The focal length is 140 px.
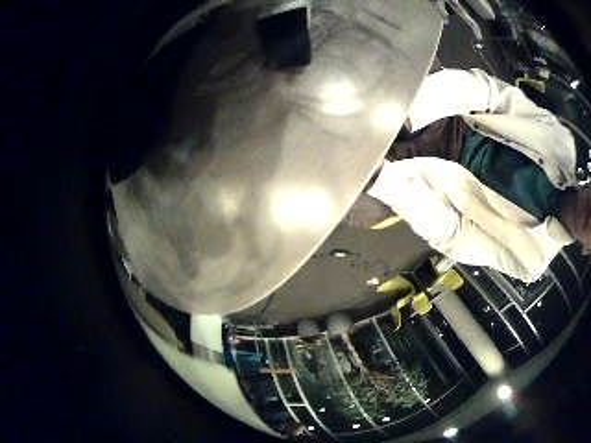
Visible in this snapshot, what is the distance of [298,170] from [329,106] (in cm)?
3.8

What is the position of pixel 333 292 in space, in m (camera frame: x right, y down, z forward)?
(-0.295, 1.357, 1.672)

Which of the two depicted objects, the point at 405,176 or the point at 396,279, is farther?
the point at 396,279

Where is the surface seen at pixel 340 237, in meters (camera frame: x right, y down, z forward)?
(-0.121, 0.370, 1.187)

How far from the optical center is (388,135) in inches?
3.23

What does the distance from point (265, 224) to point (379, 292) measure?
291.3cm

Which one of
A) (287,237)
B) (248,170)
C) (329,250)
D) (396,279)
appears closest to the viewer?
(248,170)

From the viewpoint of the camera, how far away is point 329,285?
1.539 metres

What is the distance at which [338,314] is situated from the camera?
217.3cm

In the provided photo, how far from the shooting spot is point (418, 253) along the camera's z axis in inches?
78.22

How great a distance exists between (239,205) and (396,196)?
0.278 meters

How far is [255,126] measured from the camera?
5.4cm

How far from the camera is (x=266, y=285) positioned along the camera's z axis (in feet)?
0.345

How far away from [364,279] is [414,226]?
183.4 cm

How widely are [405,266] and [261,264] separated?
8.023 feet

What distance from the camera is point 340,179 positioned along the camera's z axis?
85 millimetres

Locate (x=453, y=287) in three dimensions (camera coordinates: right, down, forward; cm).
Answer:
(190.9, 177.6, 198.6)

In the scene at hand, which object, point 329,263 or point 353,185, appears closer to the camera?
point 353,185

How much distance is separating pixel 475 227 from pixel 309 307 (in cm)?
242.0

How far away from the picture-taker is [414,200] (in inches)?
11.63

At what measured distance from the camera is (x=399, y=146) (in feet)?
1.133

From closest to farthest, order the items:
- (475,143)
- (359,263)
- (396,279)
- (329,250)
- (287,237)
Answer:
(287,237) → (475,143) → (329,250) → (359,263) → (396,279)
